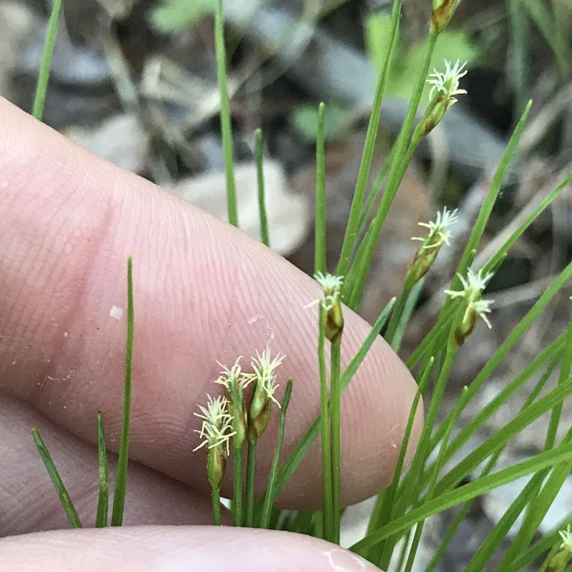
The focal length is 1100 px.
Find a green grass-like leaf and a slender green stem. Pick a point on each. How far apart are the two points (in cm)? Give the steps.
Green grass-like leaf: at (125, 421), depth ≈ 7.8 cm
Slender green stem: at (392, 182), depth ≈ 8.0 cm
Gap across the image ≈ 2.6 cm
Depth gap = 8.0 - 7.8 = 0.2 cm
Distance = √(gap across the image² + depth gap²) = √(2.6² + 0.2²) = 2.6 cm
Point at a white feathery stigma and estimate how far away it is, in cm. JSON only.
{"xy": [214, 424], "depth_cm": 7.3}
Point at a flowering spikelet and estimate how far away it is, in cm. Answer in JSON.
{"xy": [262, 392], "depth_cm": 7.2}
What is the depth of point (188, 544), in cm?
8.0
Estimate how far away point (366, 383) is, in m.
0.099
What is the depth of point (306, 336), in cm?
10.1
